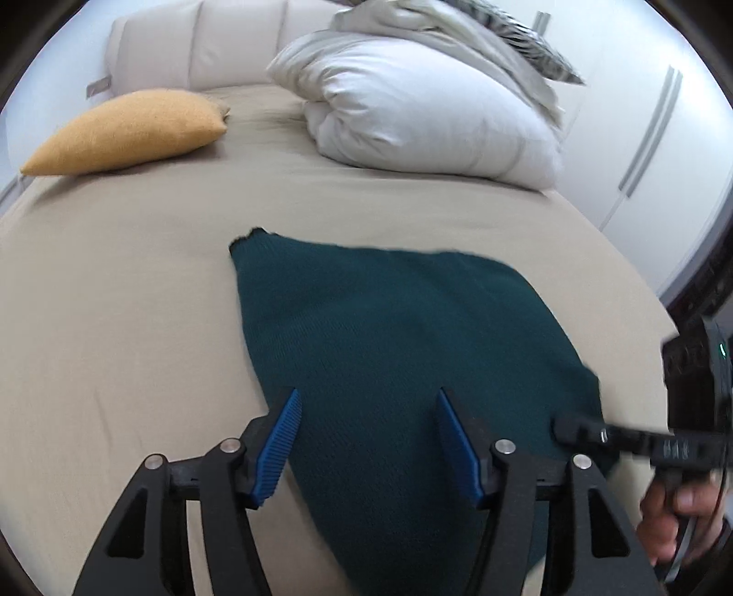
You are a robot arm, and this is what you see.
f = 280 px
**Question:** Between the spot at pixel [143, 427] and the bundled white duvet at [425, 105], which is further from where the shot was taken?
**Answer:** the bundled white duvet at [425, 105]

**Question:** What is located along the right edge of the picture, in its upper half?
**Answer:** It is a white cupboard with long vertical handles.

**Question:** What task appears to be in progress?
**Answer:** A piece of dark green fabric appears to be being handled, possibly folded, with grippers on a bed.

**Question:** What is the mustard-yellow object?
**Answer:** It is a cushion.

**Question:** What's the range from the camera to the spot at pixel [197, 128] in centimetres?
**Answer:** about 30.2cm

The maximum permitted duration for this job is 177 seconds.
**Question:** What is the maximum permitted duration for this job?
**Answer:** 177 seconds.

